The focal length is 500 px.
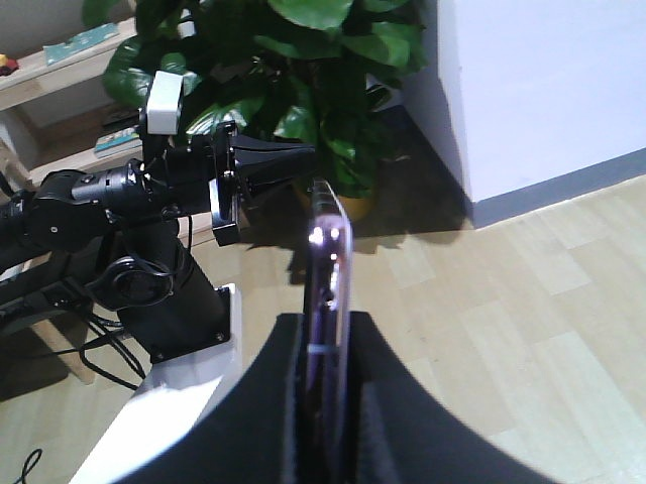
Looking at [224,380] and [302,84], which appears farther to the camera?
[302,84]

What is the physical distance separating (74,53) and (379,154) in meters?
0.96

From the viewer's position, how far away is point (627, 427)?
1.08 m

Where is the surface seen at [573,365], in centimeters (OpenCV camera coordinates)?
(60.2, 33.2, 120.7)

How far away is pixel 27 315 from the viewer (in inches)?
19.51

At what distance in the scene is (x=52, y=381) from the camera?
1659 millimetres

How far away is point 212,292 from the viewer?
1.822ft

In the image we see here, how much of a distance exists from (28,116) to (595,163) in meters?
1.95

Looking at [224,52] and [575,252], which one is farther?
[575,252]

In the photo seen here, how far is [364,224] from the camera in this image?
5.841 ft

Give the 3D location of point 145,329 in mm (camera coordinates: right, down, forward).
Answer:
(-180, 104, 508)

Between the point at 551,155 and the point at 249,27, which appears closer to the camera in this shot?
the point at 249,27

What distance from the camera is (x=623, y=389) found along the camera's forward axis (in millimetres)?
1136

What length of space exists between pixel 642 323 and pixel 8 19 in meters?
2.07

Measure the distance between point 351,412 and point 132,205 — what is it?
13.00 inches

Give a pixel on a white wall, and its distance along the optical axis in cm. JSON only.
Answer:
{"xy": [545, 91], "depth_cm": 133.9}

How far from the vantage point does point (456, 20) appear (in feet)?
3.89

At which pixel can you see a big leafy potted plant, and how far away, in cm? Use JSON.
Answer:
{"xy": [304, 91], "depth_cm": 130.4}

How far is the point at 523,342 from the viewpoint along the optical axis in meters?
1.29
